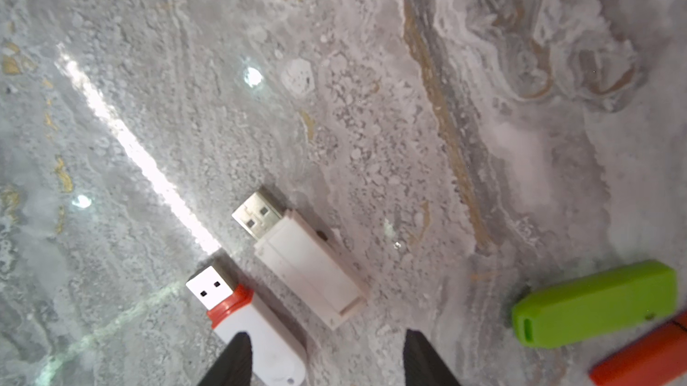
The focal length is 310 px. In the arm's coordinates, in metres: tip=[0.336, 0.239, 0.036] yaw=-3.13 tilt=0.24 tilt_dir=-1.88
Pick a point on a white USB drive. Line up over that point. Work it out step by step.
White USB drive: at (239, 312)
Spot straight below the gripper: (323, 316)
Error right in the image ~ -0.029 m
Error up in the image ~ 0.002 m
Image right, in the arm's axes = (cos(yaw), sin(yaw)) = (cos(-3.13), sin(-3.13)) = (-1.000, -0.012)
Image up, in the arm's axes = (-sin(yaw), cos(yaw)) = (0.012, -1.000)
Move = error right * image right + error up * image up = -0.029 * (-1.000, -0.012) + 0.002 * (0.012, -1.000) = (0.029, -0.002) m
Goal = tip + move = (0.336, 0.239) + (0.029, -0.002) = (0.365, 0.237) m
Distance to move = sqrt(0.029**2 + (-0.002)**2) = 0.029 m
Lined up already (within 0.02 m)? 0.029 >= 0.02, so no
